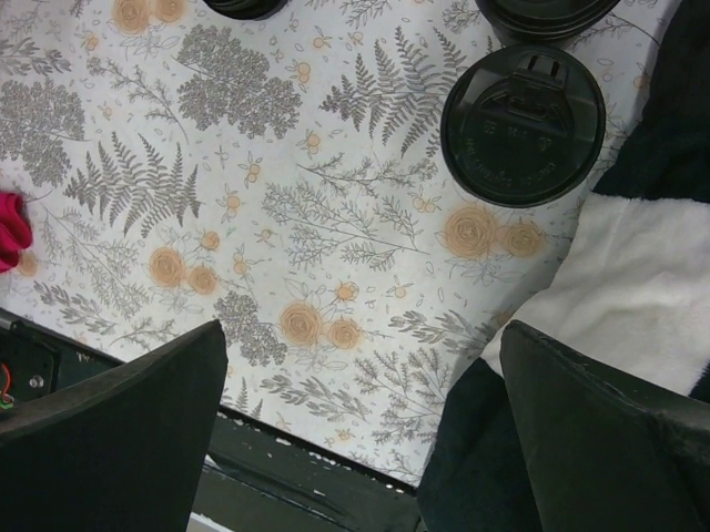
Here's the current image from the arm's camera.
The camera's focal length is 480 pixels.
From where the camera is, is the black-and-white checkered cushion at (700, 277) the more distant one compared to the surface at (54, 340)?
No

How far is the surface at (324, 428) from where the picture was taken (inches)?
Around 17.7 in

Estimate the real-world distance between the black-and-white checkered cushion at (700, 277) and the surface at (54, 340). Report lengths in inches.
Around 22.9 in

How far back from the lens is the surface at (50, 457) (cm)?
Around 6.8 cm

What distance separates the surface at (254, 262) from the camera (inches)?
Around 17.6 in

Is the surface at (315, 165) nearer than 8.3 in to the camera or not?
No

